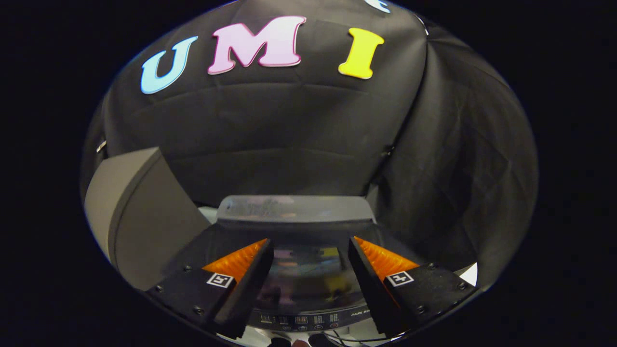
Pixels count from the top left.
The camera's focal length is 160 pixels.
<question>Now find how far the surface at (233, 97) is from the surface at (232, 72). Give it in inches.</question>
<answer>4.0</answer>
<question>How far off is the surface at (280, 64) from whoever took this picture, in inches?</question>
<answer>12.8</answer>
<question>Please determine how far apart the surface at (425, 226) and the surface at (433, 182) are. Give it in inches.</question>
<answer>10.5</answer>
<question>Can you tell how far the surface at (233, 97) is from the camera, in inches?</question>
<answer>14.9</answer>
